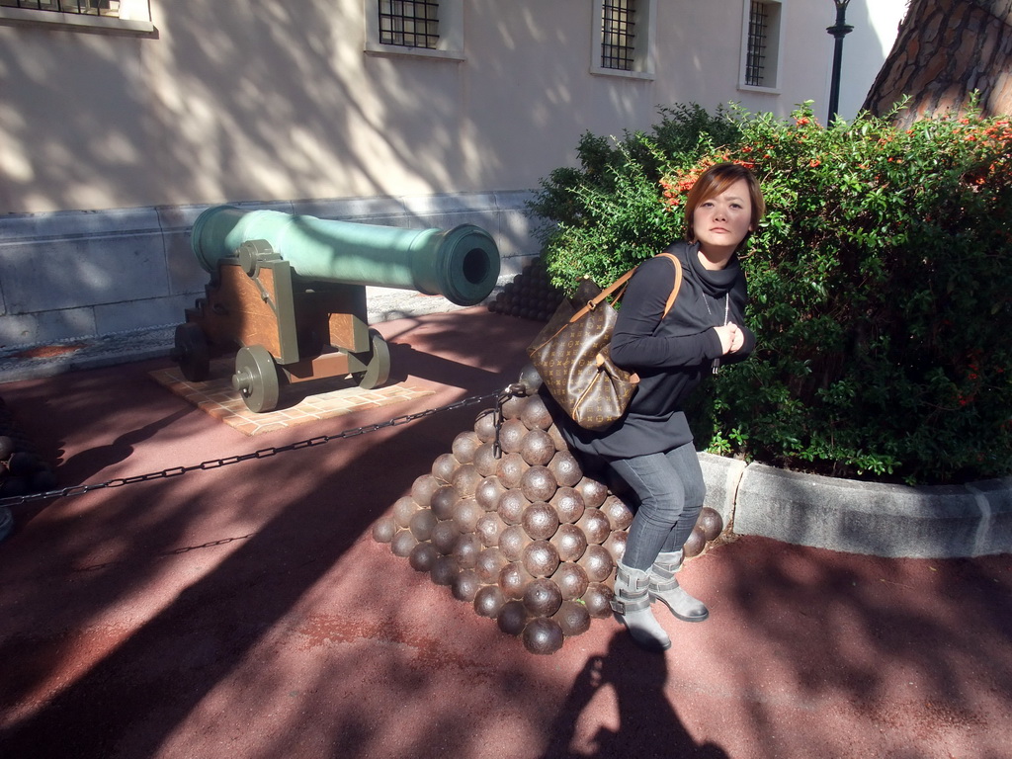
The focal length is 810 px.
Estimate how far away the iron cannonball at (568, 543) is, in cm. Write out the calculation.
Endpoints: (568, 523), (568, 562)
True size ≈ 15.9 cm
Size in the image = 562 - 523 = 39 px
Depth = focal length · true size / size in the image = 810 · 15.9 / 39 = 330.2 cm
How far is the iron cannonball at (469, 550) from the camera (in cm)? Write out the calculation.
Endpoints: (467, 533), (467, 568)
True size ≈ 15.0 cm
Size in the image = 568 - 533 = 35 px
Depth = focal length · true size / size in the image = 810 · 15.0 / 35 = 347.1 cm
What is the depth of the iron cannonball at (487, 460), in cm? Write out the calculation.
Endpoints: (486, 443), (486, 477)
True size ≈ 15.1 cm
Size in the image = 477 - 443 = 34 px
Depth = focal length · true size / size in the image = 810 · 15.1 / 34 = 359.7 cm
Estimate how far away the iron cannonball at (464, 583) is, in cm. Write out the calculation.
Endpoints: (466, 569), (466, 602)
True size ≈ 13.9 cm
Size in the image = 602 - 569 = 33 px
Depth = focal length · true size / size in the image = 810 · 13.9 / 33 = 341.2 cm
